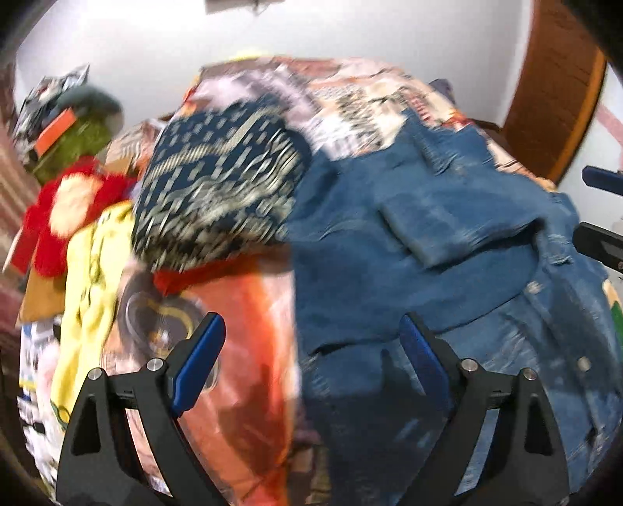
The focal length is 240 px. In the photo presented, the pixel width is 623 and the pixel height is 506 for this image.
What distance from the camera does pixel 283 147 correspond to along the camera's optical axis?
244mm

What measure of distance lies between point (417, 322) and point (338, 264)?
0.334ft

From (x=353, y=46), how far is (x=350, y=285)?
1.460 meters

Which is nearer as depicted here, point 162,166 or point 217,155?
point 162,166

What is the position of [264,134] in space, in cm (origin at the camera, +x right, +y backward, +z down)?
(-5.7, -25.1, -13.6)

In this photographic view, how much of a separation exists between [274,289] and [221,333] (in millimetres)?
150

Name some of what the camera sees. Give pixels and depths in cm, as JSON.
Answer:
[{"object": "bed", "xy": [369, 93], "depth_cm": 46.9}]

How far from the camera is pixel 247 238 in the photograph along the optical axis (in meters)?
0.218

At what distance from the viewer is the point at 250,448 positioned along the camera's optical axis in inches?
5.66

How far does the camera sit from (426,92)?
0.512m

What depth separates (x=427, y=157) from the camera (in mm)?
284

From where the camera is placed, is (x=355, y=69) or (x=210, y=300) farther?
(x=355, y=69)

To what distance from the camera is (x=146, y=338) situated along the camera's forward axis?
189 millimetres

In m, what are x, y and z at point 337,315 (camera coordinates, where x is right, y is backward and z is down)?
(0.018, -0.176, 0.049)

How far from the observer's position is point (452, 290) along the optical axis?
173mm

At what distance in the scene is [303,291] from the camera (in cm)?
18.8

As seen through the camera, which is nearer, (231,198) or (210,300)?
(231,198)

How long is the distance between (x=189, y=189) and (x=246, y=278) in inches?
4.53
